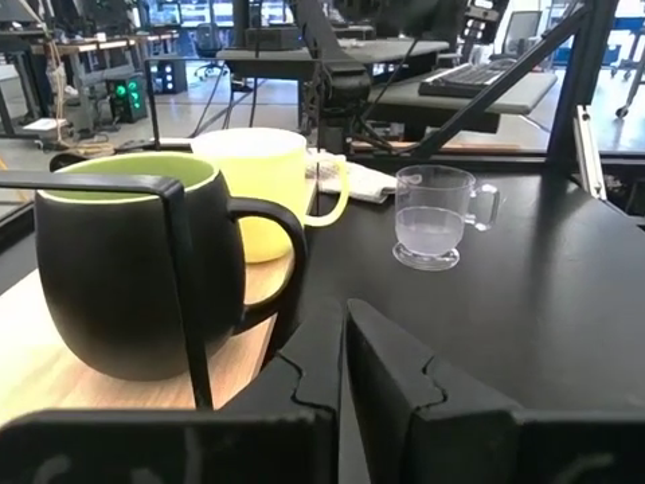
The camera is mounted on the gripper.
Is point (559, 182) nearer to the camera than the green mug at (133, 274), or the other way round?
The green mug at (133, 274).

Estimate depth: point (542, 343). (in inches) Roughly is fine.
Around 14 in.

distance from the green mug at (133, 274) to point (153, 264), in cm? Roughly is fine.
Around 1 cm.

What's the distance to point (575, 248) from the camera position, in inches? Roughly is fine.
Around 19 in.

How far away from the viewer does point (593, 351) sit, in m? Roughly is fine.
Around 0.34 m.

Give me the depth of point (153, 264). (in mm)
Around 198 mm.

